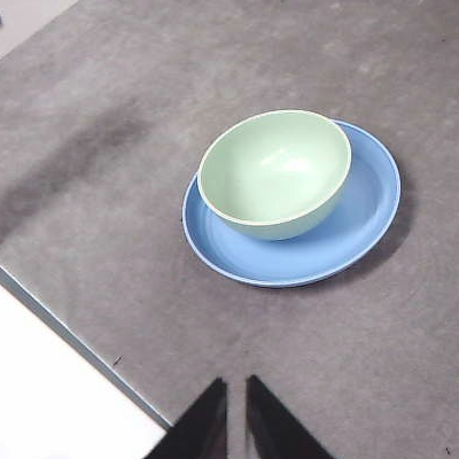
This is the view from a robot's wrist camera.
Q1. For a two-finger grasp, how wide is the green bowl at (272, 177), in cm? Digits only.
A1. 13.2

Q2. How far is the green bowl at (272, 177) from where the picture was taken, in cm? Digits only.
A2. 50.2

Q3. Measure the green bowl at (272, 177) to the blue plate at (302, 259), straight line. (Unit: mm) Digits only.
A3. 100

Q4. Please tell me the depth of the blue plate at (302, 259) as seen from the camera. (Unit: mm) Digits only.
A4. 448

